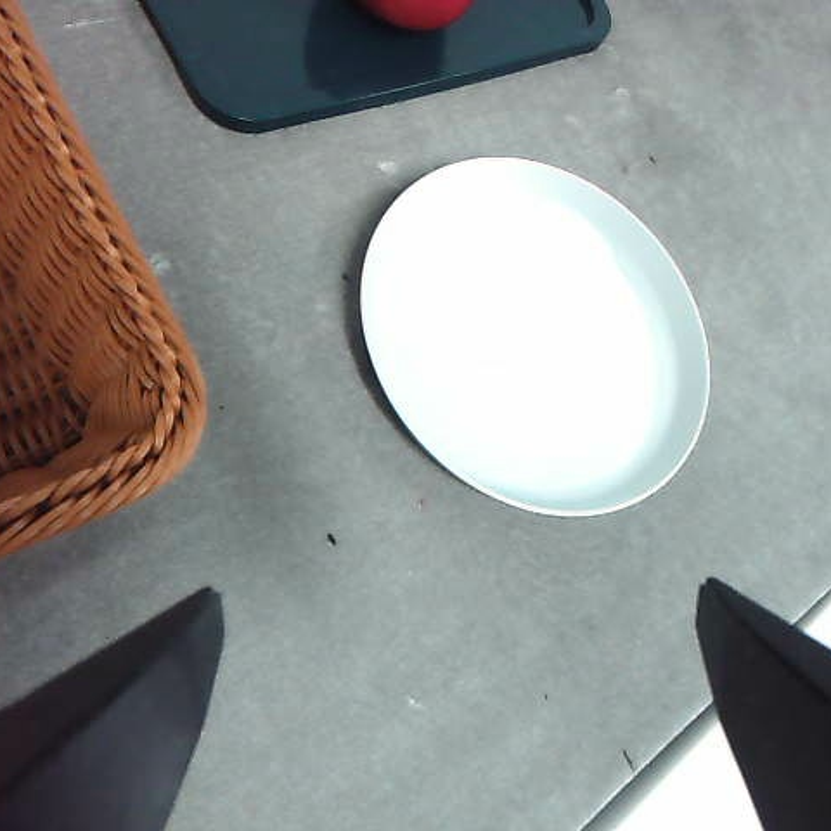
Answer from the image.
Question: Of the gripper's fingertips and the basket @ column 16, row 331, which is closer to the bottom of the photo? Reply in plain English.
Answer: The gripper's fingertips are closer to the bottom edge than the basket @ column 16, row 331.

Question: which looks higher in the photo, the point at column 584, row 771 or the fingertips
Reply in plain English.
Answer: The fingertips are higher in the photo.

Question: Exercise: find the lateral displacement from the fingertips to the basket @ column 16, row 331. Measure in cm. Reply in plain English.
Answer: That's 16.9 cm to the left.

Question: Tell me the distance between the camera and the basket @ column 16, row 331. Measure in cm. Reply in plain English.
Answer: 29.7 cm from the camera.

